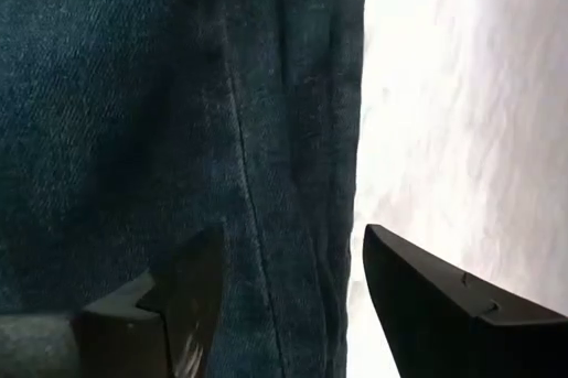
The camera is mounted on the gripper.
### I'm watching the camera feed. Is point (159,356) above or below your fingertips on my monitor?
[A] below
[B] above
[A]

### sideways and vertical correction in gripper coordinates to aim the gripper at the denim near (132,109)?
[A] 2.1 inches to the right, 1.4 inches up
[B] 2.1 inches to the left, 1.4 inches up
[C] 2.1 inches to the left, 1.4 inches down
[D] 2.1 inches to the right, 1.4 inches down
[B]

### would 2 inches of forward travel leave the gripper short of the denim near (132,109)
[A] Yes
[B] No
[B]

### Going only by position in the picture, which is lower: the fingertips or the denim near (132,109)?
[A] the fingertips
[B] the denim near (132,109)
[A]

